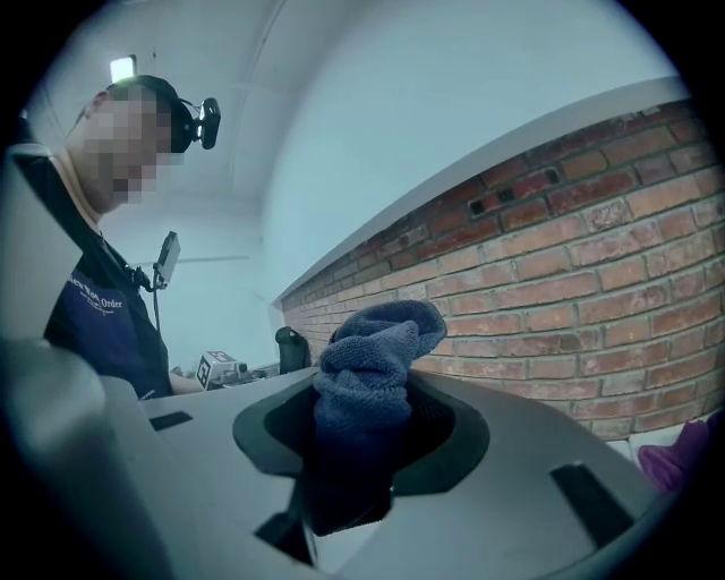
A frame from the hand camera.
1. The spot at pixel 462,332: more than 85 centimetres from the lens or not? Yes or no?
No
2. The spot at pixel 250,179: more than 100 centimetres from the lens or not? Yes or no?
Yes
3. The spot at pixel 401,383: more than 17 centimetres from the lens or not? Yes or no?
No
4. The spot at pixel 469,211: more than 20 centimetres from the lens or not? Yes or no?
Yes
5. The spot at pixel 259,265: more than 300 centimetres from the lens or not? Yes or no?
No
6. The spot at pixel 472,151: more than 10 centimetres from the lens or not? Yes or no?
Yes
